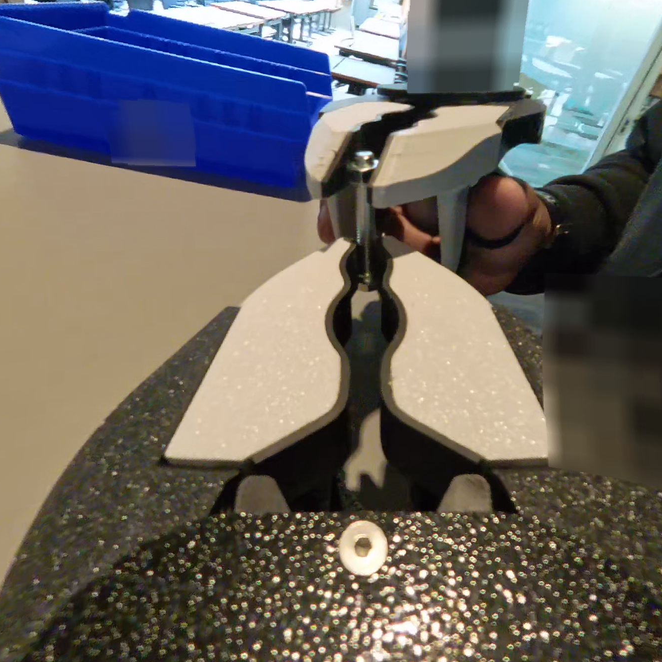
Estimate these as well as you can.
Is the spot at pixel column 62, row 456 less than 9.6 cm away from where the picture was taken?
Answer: Nope.
